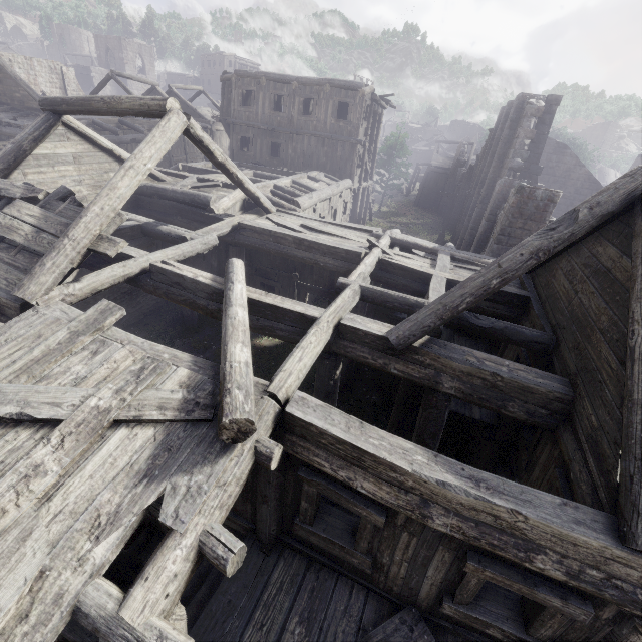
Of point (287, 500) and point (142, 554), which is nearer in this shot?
point (287, 500)

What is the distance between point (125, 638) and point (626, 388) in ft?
19.0

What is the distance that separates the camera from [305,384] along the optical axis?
12555mm

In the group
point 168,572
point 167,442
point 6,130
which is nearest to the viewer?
point 168,572

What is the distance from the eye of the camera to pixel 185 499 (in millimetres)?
3373

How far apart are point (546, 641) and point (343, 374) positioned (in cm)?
846

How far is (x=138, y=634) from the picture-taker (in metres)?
2.67

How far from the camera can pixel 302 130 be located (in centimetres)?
2134

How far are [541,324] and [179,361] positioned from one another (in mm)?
7427

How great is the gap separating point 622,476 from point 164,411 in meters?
5.39

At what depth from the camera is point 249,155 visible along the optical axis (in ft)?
75.9

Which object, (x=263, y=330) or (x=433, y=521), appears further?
(x=263, y=330)

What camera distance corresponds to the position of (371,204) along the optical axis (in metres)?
30.3

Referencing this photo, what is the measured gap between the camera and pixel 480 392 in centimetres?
571

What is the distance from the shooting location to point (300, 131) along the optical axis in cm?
2136

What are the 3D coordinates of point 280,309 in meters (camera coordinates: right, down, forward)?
(-0.83, -0.24, 6.57)

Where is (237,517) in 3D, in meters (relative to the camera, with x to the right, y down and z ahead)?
(-1.50, 3.51, 5.75)

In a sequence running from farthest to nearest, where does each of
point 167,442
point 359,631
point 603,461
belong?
point 359,631
point 603,461
point 167,442

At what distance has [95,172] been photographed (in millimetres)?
10531

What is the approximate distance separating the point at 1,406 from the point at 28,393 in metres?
0.27

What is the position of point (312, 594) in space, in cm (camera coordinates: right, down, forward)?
(-14, 437, 514)

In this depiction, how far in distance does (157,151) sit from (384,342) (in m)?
6.33

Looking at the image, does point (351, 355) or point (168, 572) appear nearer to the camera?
point (168, 572)
